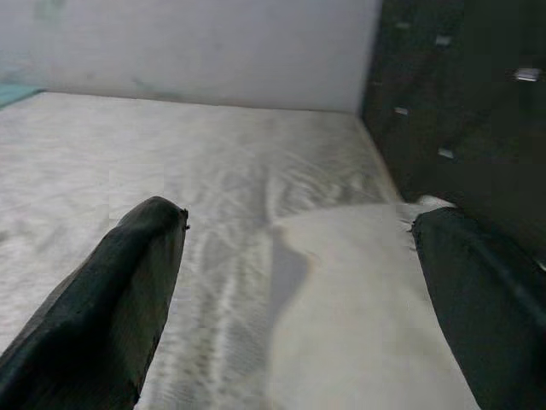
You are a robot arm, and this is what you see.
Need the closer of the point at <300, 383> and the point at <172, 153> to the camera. the point at <300, 383>
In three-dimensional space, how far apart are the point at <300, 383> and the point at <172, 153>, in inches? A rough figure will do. 30 inches
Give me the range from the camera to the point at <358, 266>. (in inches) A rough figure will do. 17 inches
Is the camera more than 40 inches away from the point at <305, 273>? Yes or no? no
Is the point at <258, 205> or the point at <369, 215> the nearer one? the point at <369, 215>
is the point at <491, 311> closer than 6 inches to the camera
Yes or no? yes
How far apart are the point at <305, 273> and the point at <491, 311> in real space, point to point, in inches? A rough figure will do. 15 inches
